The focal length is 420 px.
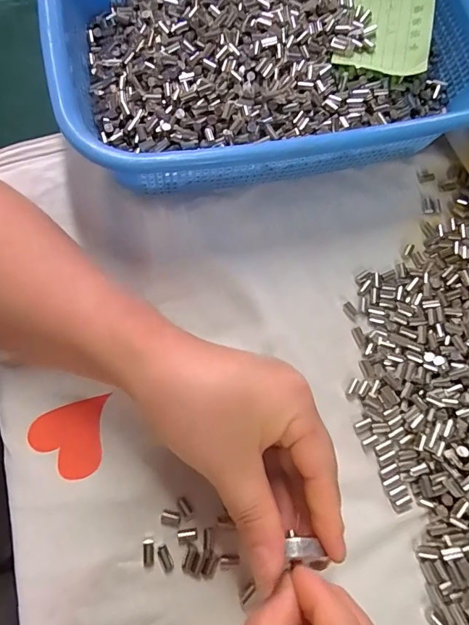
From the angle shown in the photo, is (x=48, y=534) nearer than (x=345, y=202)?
Yes

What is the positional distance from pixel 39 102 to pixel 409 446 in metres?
0.421

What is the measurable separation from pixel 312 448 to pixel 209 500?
0.274 feet

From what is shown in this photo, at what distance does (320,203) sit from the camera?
0.300 m

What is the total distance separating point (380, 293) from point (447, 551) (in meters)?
0.150

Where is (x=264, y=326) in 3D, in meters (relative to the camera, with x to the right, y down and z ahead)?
(0.020, 0.008, 0.280)

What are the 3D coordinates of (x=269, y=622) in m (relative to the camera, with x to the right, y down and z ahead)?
(0.014, 0.124, 0.189)

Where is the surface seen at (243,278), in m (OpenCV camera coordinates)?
(0.006, -0.024, 0.282)

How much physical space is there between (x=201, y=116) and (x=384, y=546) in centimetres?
27.9

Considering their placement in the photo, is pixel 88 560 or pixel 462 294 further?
pixel 462 294

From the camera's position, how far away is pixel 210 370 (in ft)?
0.683

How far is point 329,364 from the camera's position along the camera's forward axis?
0.279 meters

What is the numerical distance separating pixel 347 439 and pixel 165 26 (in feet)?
0.979

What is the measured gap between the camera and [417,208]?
307 millimetres

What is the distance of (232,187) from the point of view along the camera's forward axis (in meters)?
0.291

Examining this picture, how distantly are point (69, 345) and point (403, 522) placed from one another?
0.697ft

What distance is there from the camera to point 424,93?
0.966 feet

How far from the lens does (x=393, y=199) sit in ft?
1.008

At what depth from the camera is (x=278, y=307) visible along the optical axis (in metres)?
0.283

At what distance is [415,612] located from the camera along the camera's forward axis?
255 millimetres
